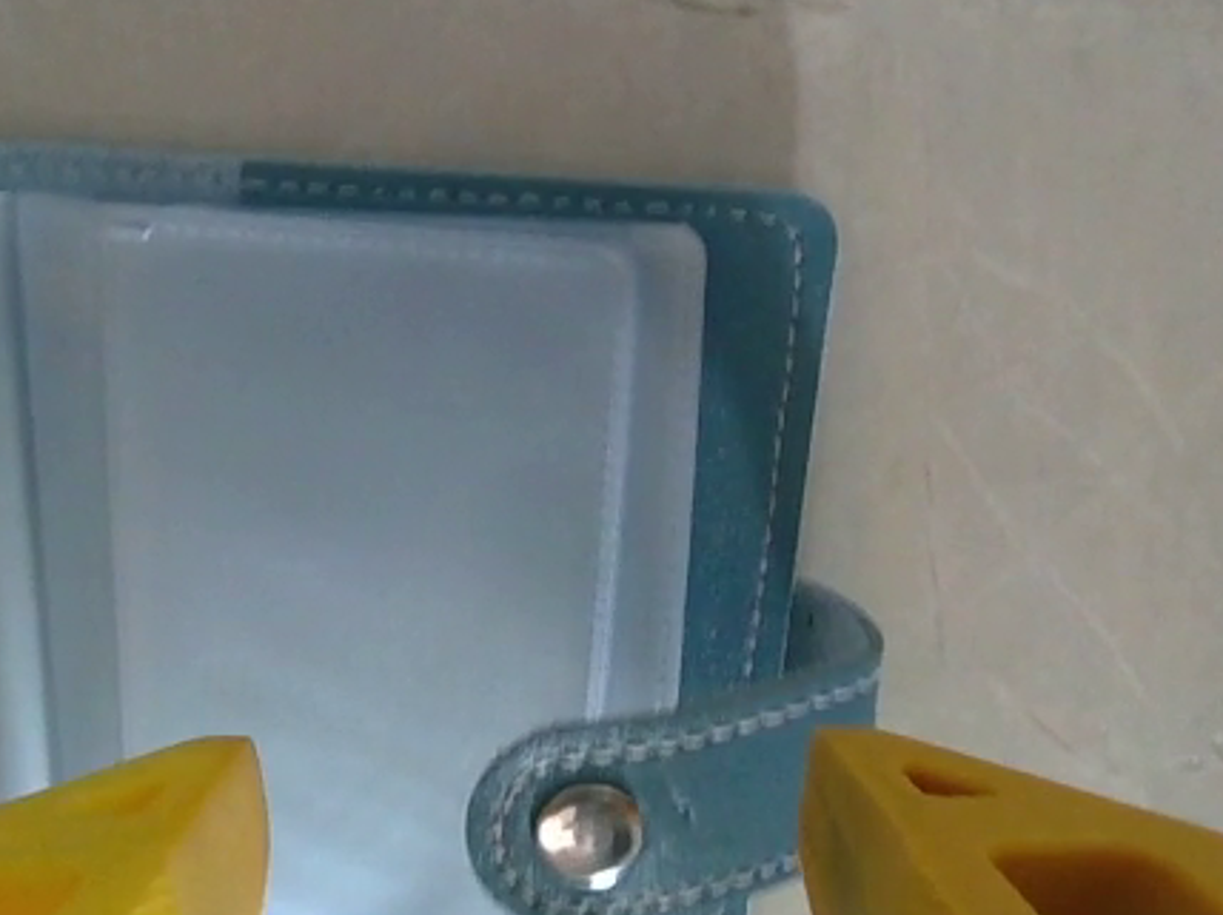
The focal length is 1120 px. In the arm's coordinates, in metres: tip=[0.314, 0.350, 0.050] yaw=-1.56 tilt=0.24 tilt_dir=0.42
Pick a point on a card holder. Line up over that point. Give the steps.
Card holder: pixel (394, 477)
Where the gripper would land: (557, 616)
Error right in the picture ≈ -0.018 m
Error up in the picture ≈ 0.016 m
Picture right, in the arm's axes = (cos(yaw), sin(yaw)) = (cos(-1.56), sin(-1.56)) = (0.011, -1.000)
Picture up, in the arm's axes = (-sin(yaw), cos(yaw)) = (1.000, 0.011)
Move = error right × picture right + error up × picture up = -0.018 × (0.011, -1.000) + 0.016 × (1.000, 0.011) = (0.016, 0.018) m
New position = tip + move = (0.314, 0.350) + (0.016, 0.018) = (0.330, 0.368) m
Distance to move = √(0.016² + 0.018²) = 0.024 m
Lined up to begin with (within 0.02 m)? 0.024 ≥ 0.02, so no
